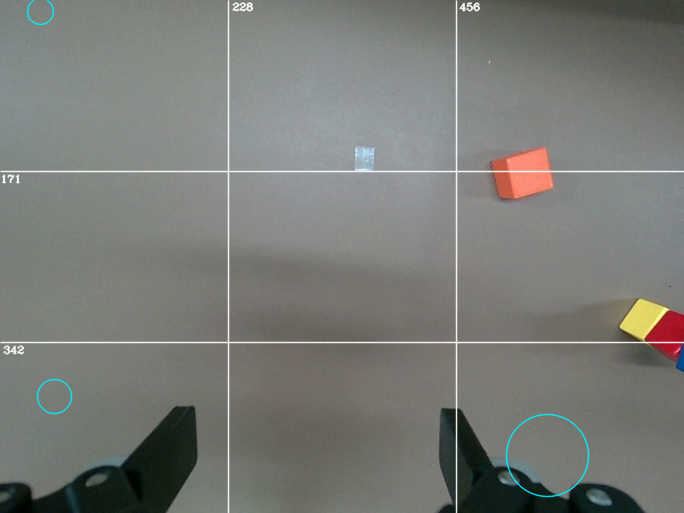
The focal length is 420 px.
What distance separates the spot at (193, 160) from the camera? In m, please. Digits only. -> 0.521
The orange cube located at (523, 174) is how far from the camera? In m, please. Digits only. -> 0.490
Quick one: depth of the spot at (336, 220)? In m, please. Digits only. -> 0.539
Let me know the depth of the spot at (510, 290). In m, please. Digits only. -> 0.562
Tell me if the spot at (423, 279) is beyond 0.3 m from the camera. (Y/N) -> Y
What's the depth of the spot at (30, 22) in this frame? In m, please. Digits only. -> 0.488
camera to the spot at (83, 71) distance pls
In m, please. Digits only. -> 0.499
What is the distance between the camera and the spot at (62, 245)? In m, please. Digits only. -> 0.535
